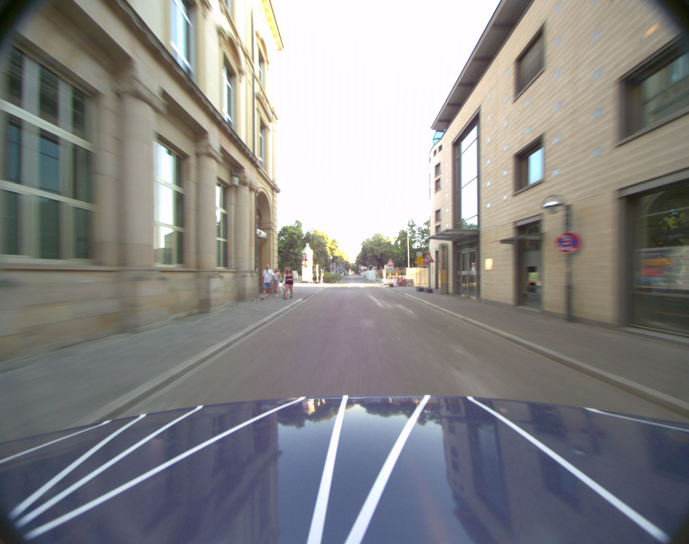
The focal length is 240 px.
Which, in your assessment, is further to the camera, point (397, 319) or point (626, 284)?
point (397, 319)

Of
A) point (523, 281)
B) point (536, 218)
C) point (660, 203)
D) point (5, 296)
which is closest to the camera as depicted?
point (5, 296)

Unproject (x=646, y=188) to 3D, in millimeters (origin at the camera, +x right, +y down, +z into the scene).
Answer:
(6437, -1842, 5183)

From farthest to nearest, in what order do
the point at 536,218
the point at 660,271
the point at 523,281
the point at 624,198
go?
the point at 523,281
the point at 536,218
the point at 624,198
the point at 660,271

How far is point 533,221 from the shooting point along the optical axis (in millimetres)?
8361

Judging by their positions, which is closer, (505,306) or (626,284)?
(626,284)

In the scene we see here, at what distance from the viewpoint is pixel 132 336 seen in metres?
5.45

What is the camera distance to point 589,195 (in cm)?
635

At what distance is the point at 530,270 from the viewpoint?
874cm

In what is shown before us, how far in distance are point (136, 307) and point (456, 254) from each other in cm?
1505

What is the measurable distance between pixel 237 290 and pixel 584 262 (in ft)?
40.5

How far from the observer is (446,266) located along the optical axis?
15.7 meters

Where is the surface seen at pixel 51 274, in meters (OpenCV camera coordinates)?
(-5.31, -0.01, 4.37)

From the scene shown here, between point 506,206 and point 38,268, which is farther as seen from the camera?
point 506,206

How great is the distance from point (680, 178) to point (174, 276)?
12057 mm

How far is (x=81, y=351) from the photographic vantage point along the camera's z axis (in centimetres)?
473

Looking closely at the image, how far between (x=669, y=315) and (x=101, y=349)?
12333 millimetres

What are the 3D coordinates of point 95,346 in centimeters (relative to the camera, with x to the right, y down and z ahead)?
(-517, 148, 499)

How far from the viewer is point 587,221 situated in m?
6.43

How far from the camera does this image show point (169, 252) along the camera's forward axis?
7.55 meters

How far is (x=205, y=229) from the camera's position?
333 inches

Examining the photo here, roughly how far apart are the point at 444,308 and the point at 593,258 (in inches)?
213

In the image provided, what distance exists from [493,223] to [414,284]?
592 inches
